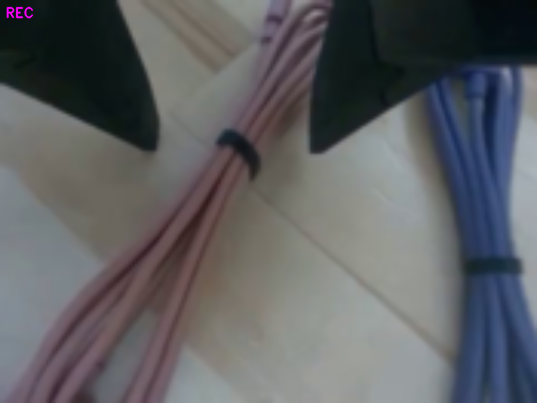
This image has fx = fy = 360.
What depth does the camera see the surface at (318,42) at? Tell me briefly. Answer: 12.4 centimetres from the camera.
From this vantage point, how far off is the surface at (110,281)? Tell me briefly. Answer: It's 8.9 centimetres away.
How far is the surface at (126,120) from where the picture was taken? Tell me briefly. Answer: 8.6 centimetres.
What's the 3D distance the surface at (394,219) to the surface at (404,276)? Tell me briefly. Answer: ~1.7 centimetres
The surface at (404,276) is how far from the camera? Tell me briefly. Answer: I'd estimate 10.8 centimetres.
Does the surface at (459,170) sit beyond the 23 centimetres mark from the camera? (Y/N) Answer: N
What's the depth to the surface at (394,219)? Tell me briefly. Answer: Somewhere near 11.3 centimetres.
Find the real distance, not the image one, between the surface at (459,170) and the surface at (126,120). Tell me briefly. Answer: Somewhere around 10.1 centimetres.
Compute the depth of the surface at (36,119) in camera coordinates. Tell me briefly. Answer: Depth: 10.1 centimetres.
